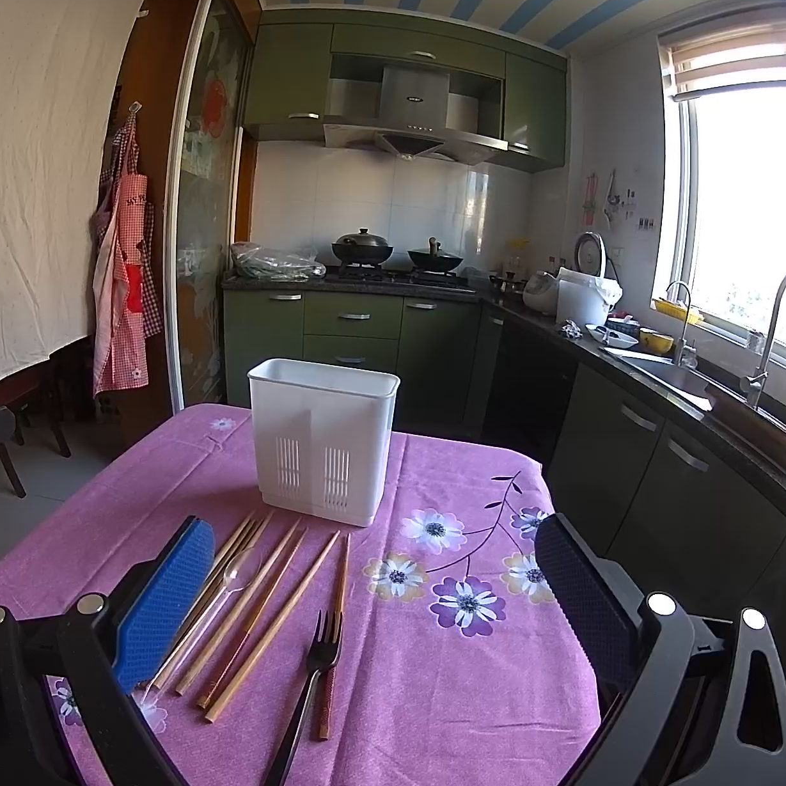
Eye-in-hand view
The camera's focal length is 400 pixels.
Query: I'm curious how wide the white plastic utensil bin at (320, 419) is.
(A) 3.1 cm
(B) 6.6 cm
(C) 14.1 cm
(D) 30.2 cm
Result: C
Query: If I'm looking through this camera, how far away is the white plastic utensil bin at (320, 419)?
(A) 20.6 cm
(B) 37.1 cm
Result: B
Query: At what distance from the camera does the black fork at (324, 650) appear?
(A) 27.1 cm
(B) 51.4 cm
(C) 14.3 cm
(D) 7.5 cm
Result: A
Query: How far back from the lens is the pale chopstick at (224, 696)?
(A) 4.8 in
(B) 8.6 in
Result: B
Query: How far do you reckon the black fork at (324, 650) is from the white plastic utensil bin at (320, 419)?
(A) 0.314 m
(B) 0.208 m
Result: B
